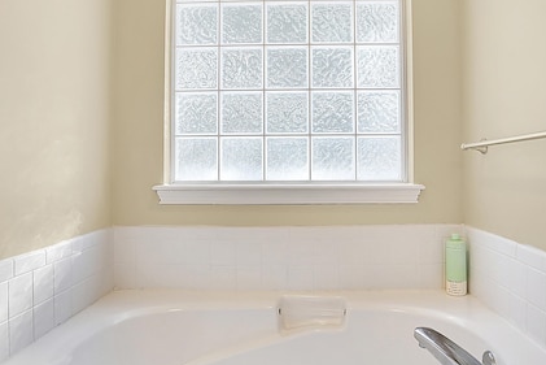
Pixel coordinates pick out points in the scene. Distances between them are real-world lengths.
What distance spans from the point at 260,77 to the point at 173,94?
0.39 m

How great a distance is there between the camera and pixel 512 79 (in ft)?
4.44

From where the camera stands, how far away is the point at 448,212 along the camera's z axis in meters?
1.78

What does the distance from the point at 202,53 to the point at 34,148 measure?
34.4 inches

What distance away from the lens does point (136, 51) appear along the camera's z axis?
6.06 ft

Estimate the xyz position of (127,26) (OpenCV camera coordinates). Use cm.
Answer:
(-62, -66, 185)

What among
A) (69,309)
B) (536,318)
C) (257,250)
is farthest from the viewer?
(257,250)

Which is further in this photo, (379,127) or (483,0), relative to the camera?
(379,127)

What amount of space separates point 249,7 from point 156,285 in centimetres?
128

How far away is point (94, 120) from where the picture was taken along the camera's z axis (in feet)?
5.54

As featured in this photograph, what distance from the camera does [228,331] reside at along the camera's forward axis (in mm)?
1646

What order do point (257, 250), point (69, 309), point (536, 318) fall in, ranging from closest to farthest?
point (536, 318) < point (69, 309) < point (257, 250)

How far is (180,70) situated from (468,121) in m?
1.25

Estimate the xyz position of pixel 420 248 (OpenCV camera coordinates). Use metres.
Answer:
(0.61, 0.27, 1.78)

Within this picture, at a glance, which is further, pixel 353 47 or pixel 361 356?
pixel 353 47

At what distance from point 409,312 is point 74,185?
1.28 meters

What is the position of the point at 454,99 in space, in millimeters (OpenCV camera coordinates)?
(761, -348, 1768)

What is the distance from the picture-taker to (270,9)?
1.92 metres

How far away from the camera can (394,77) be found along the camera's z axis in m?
1.88

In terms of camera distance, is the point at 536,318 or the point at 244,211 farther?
the point at 244,211

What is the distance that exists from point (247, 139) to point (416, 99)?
2.46 ft

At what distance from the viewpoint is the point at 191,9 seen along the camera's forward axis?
1940 mm

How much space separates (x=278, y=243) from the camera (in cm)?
180
